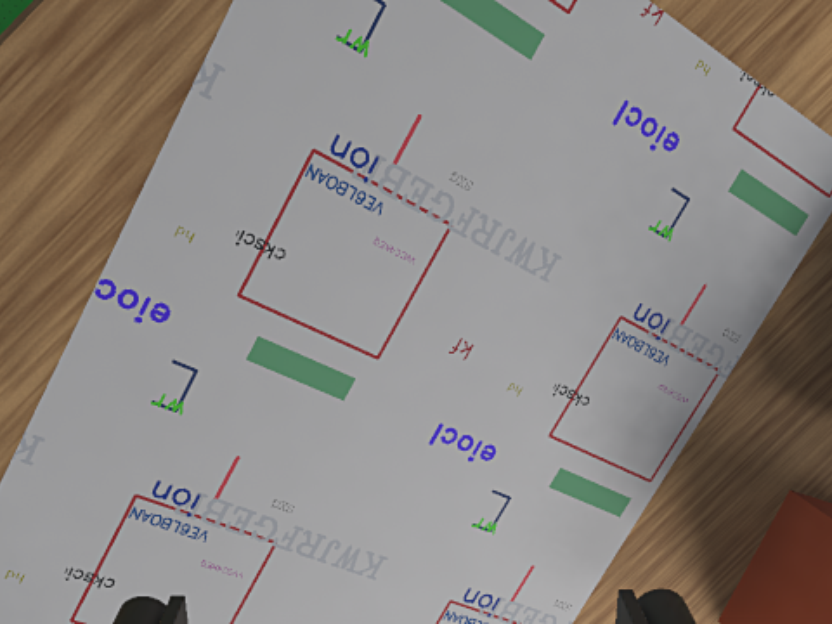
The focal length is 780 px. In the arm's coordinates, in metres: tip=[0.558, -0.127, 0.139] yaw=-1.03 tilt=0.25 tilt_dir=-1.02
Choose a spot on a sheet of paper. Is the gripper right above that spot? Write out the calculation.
Sheet of paper: pixel (406, 319)
Where the gripper would land: (299, 362)
Error right in the picture ≈ 0.034 m
Error up in the picture ≈ 0.011 m
Picture right, in the arm's axes = (cos(yaw), sin(yaw)) = (cos(-1.03), sin(-1.03)) = (0.515, -0.857)
Picture up, in the arm's axes = (-sin(yaw), cos(yaw)) = (0.857, 0.515)
Move = error right × picture right + error up × picture up = 0.034 × (0.515, -0.857) + 0.011 × (0.857, 0.515) = (0.027, -0.023) m
Goal = tip + move = (0.558, -0.127) + (0.027, -0.023) = (0.585, -0.150) m
Distance to move = √(0.027² + (-0.023)²) = 0.035 m
Lined up (within 0.02 m)? 0.035 ≥ 0.02, so no
